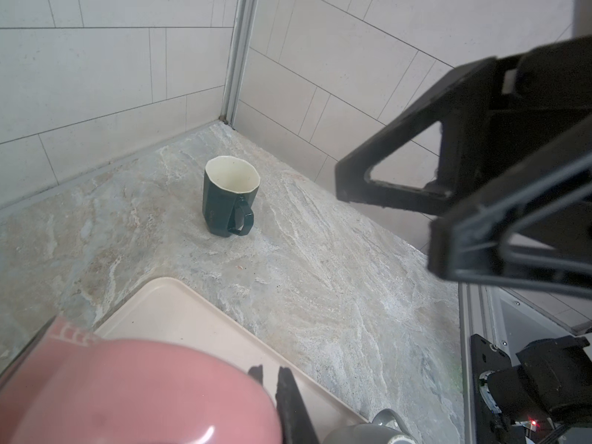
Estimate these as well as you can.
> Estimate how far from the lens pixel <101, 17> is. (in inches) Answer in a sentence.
From the lens, pixel <101, 17> is about 14 inches away.
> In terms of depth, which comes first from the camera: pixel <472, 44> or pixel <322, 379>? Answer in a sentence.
Comparing pixel <472, 44> and pixel <322, 379>, the smaller distance from the camera belongs to pixel <322, 379>.
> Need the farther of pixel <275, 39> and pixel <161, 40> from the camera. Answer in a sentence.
Between pixel <275, 39> and pixel <161, 40>, the object deeper in the scene is pixel <275, 39>.
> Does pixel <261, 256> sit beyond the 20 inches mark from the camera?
no
